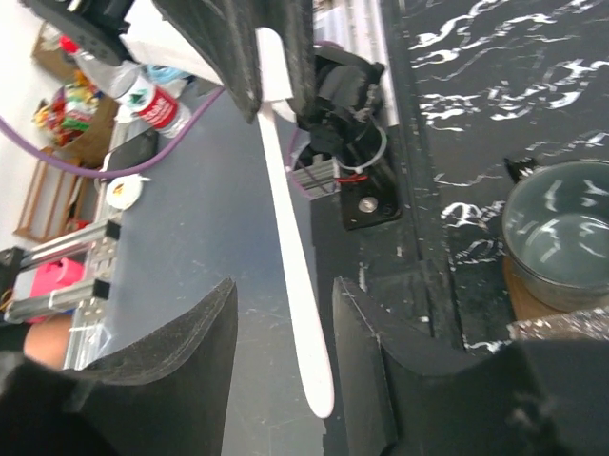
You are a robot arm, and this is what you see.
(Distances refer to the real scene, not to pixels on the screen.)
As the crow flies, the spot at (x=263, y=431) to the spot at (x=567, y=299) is 32 cm.
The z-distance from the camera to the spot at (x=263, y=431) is 44 cm.
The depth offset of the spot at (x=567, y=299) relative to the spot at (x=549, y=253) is -7 cm.
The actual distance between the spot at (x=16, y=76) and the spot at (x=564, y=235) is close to 263 cm.
